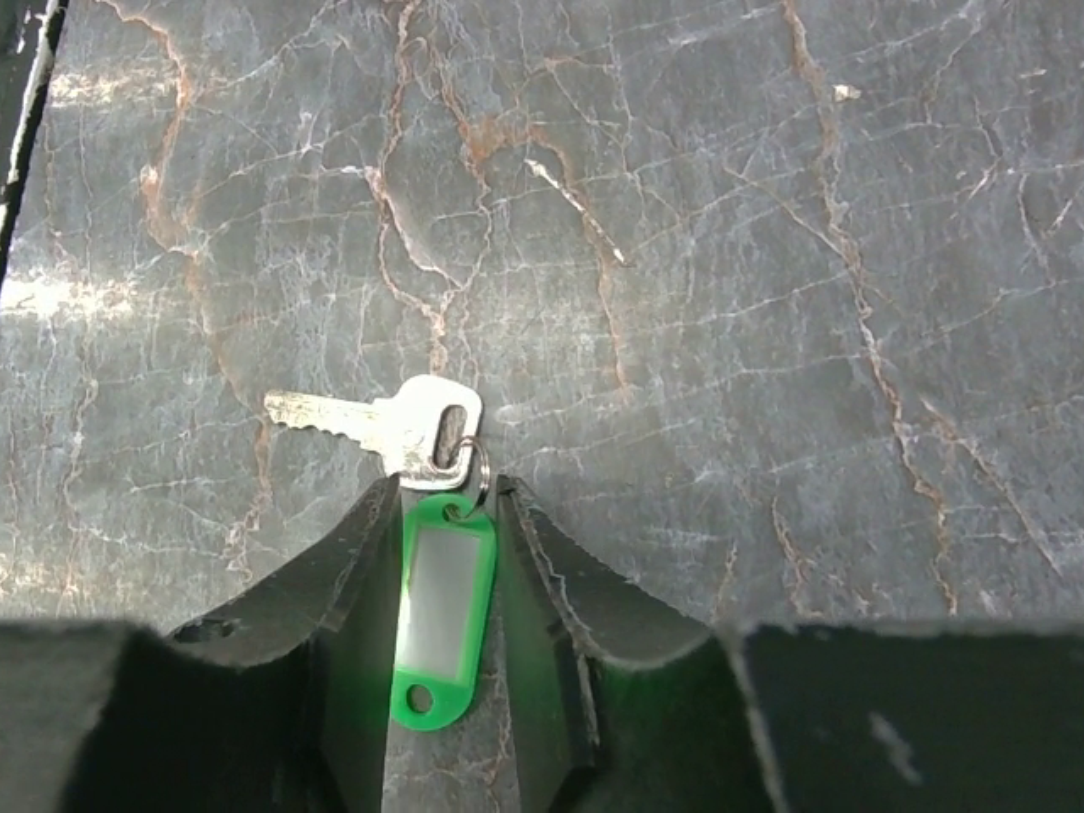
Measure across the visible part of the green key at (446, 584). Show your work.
Actual span ≈ 4.7 cm
Endpoints: (435, 728), (453, 495)
Span in the image = sqrt((453 - 435)^2 + (728 - 495)^2) = 234 px
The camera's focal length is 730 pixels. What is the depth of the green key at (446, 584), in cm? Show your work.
Distance = focal length * actual span / span in the image = 730 * 4.7 / 234 = 14.7 cm
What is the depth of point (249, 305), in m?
0.18
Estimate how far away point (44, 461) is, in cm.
19.0
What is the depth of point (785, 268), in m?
0.15
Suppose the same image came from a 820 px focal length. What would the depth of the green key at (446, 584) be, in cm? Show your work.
Distance = focal length * actual span / span in the image = 820 * 4.7 / 234 = 16.5 cm
